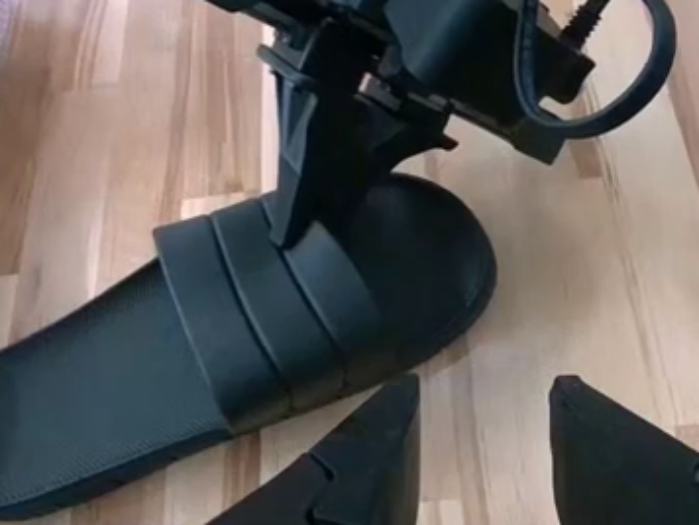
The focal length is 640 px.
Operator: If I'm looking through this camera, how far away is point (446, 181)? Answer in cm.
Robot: 32.9
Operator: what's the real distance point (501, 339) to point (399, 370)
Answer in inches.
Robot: 2.1
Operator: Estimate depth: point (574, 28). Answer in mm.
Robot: 223
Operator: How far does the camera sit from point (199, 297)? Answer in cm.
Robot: 25.5
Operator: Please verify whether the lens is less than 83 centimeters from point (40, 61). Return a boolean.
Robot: True
